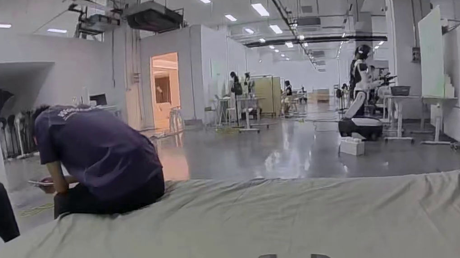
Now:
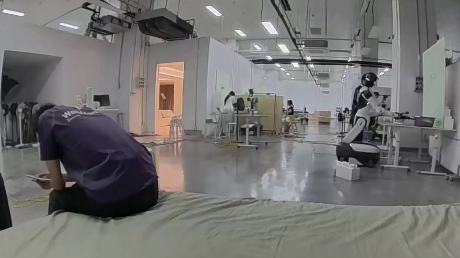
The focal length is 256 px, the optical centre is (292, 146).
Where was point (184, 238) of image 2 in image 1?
[196, 225]
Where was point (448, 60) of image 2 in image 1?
[444, 29]
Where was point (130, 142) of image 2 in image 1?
[131, 133]
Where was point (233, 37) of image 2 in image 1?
[224, 23]
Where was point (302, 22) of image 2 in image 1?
[293, 1]
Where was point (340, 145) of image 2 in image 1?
[342, 121]
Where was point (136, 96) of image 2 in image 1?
[132, 92]
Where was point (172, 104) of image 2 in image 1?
[169, 96]
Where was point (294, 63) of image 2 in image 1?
[288, 43]
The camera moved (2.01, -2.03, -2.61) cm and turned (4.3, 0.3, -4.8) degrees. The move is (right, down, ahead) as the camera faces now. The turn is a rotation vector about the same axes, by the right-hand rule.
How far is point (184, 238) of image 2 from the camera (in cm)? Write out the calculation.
Same point in image 1: (196, 225)
Lens distortion: too large to triangulate
Estimated depth ≈ 66.7 cm
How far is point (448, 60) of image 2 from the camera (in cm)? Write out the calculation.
Same point in image 1: (444, 29)
Lens distortion: too large to triangulate
Estimated depth ≈ 373.0 cm
